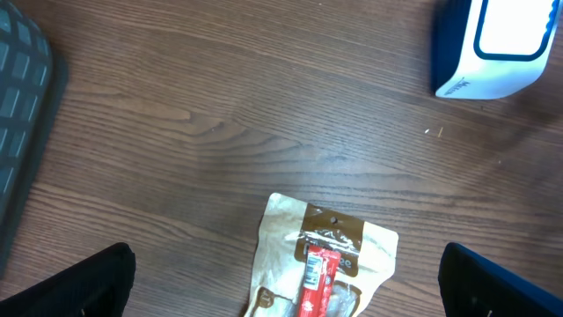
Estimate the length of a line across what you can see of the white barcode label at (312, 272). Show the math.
Physical size ≈ 3.8 cm
Edge pixels: (310, 289), (315, 255)
Apparent size = sqrt((315 - 310)^2 + (289 - 255)^2) = 34 px
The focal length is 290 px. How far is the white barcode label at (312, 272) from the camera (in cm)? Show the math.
Distance from the camera = focal length * physical size / apparent size = 290 * 3.8 / 34 = 32.4 cm
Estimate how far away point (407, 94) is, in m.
0.341
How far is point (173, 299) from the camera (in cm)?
32.1
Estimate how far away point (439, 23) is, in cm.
34.5
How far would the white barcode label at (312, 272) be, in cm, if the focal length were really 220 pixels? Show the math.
Distance from the camera = focal length * physical size / apparent size = 220 * 3.8 / 34 = 24.6 cm
